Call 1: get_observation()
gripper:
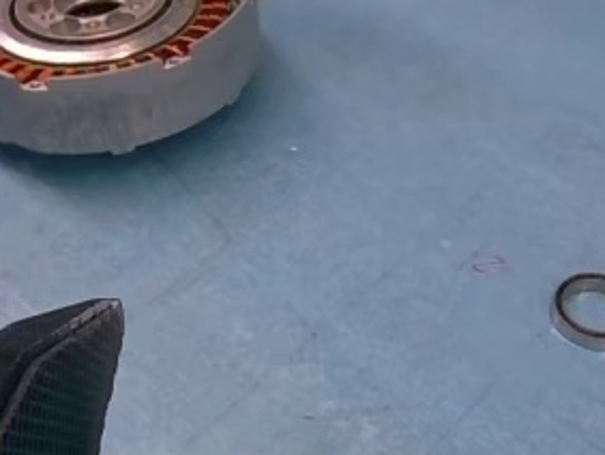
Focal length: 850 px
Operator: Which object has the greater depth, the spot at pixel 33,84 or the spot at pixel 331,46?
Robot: The spot at pixel 331,46.
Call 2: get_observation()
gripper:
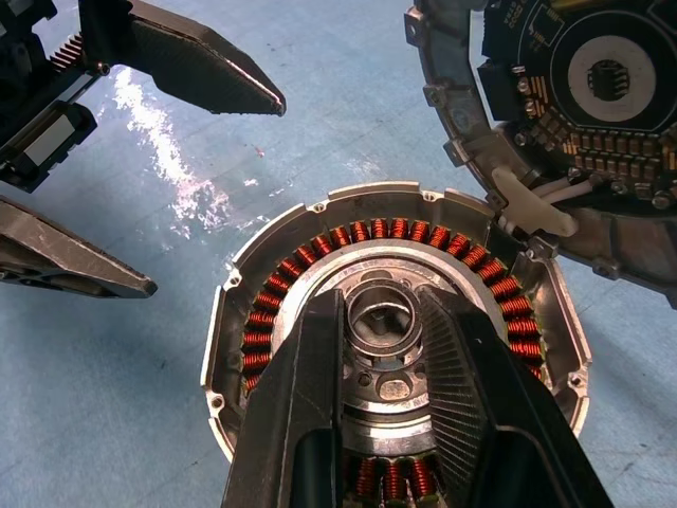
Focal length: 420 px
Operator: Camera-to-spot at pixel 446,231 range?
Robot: About 123 millimetres.
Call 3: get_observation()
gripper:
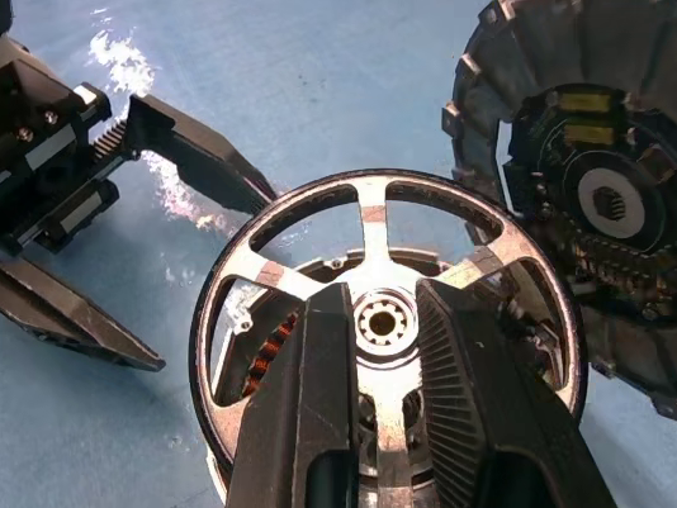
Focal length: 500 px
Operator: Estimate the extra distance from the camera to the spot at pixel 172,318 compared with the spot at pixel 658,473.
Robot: About 49 millimetres.
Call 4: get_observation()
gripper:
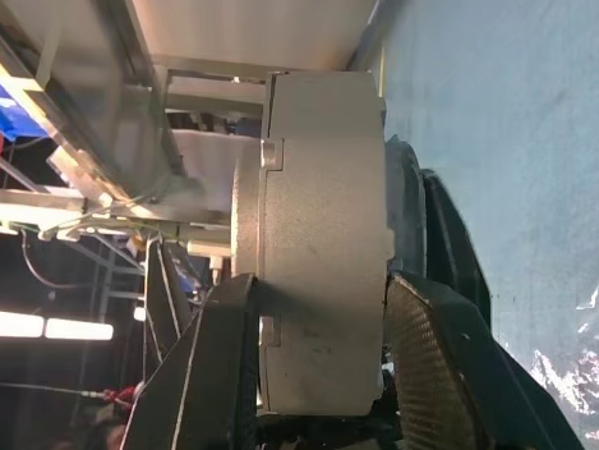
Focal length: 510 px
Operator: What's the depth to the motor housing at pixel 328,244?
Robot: About 100 millimetres.
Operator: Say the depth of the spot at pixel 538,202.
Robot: About 297 millimetres.
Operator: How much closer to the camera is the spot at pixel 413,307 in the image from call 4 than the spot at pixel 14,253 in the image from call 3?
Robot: 62 millimetres.
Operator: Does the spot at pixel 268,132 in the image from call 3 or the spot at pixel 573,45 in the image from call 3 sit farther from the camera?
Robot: The spot at pixel 268,132 in the image from call 3.
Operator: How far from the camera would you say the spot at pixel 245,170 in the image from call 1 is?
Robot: About 245 millimetres.
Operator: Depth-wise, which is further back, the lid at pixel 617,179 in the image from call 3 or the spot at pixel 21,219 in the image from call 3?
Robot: The spot at pixel 21,219 in the image from call 3.
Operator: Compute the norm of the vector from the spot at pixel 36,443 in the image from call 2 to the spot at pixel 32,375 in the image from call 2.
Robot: About 26 millimetres.
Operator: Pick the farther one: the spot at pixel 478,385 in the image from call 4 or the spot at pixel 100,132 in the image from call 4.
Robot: The spot at pixel 100,132 in the image from call 4.
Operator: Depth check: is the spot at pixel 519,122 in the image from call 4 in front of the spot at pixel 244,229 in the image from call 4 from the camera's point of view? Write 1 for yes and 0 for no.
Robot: 0
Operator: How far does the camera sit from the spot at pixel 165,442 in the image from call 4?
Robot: About 61 millimetres.
